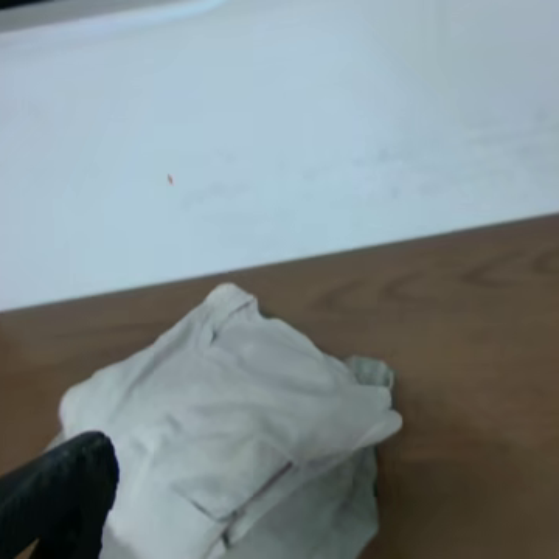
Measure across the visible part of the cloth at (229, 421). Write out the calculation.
Actual span ~ 26.4 cm
Endpoints: (62, 423), (399, 419)
Apparent span = sqrt((399 - 62)**2 + (423 - 419)**2) = 337 px
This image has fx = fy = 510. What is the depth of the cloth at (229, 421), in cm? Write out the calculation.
Distance = focal length * actual span / apparent span = 510 * 26.4 / 337 = 40.0 cm
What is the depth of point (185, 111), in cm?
59.4
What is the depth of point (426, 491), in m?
0.485
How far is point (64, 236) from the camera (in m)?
0.691
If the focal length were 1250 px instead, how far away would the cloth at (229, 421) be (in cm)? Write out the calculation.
Distance = focal length * actual span / apparent span = 1250 * 26.4 / 337 = 97.9 cm
